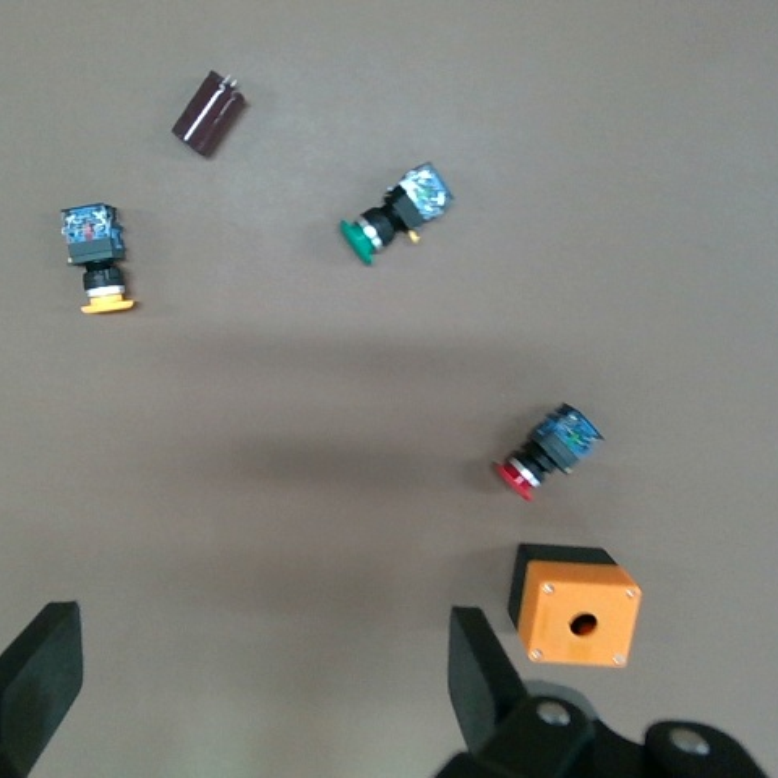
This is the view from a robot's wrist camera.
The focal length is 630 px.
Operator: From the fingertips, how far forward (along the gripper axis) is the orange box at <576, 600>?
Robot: I'd say 299 mm.
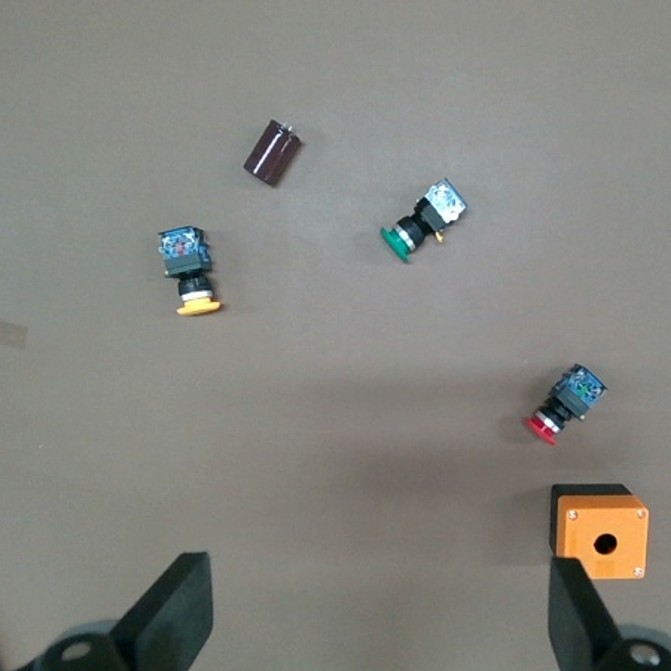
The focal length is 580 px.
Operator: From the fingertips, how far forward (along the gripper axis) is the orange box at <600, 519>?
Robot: I'd say 353 mm.
